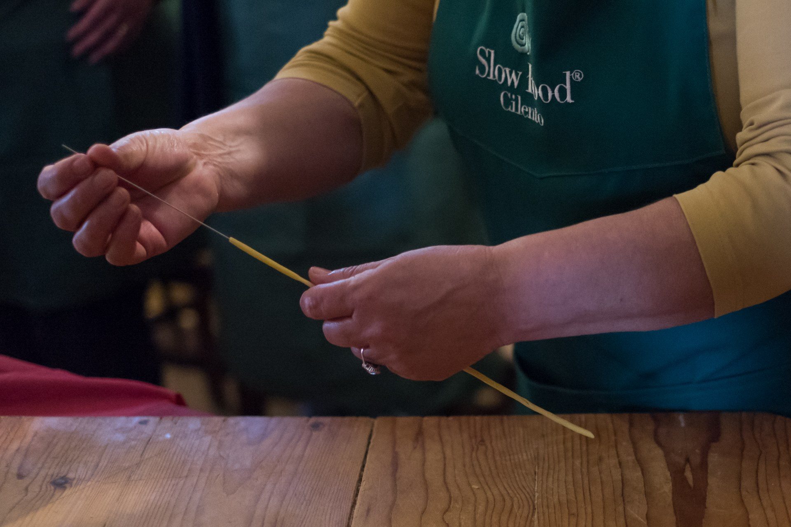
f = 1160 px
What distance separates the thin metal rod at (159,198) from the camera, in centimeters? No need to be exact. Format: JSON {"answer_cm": 70}
